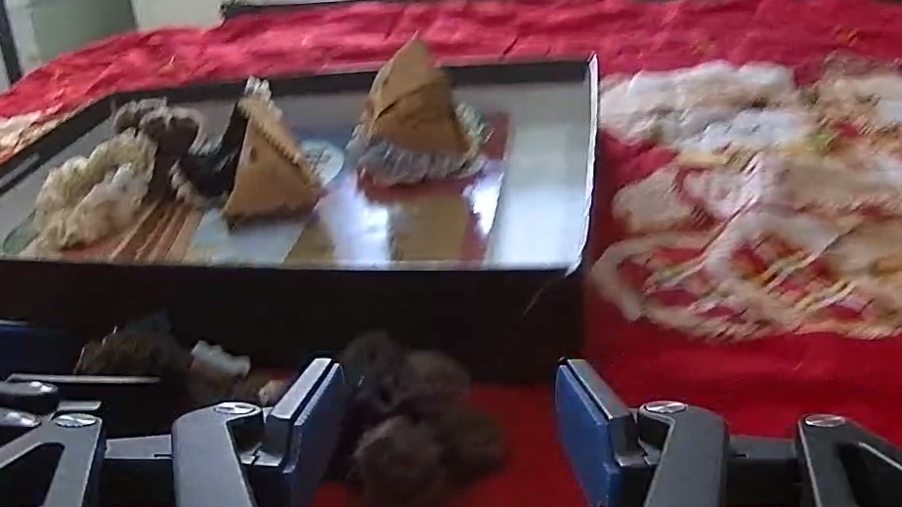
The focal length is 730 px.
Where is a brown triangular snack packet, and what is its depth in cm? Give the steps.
Location: (409, 109)
Edge pixels: (363, 120), (451, 91)
Size in the image = √((451 − 363)² + (120 − 91)²) = 93 px
Physical size ≈ 4.3 cm
Distance = focal length × physical size / size in the image = 730 × 4.3 / 93 = 33.8 cm
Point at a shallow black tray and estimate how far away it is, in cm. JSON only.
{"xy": [507, 316], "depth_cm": 20.8}
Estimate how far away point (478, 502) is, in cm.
17.7
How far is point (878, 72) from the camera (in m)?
0.41
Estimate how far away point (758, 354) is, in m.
0.21
